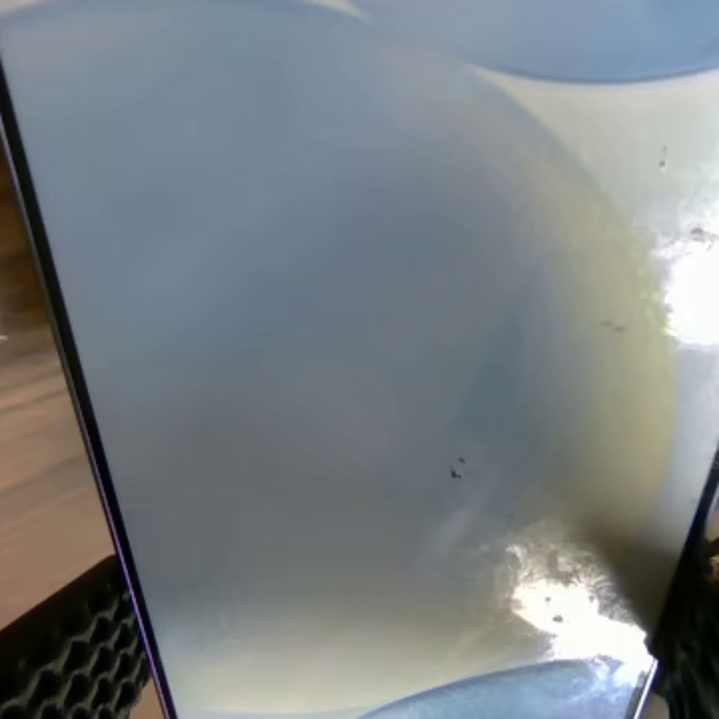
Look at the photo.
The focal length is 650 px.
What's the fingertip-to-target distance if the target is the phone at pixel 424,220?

roughly 0.057m

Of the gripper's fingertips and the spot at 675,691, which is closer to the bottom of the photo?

the spot at 675,691

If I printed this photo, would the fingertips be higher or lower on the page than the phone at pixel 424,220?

lower

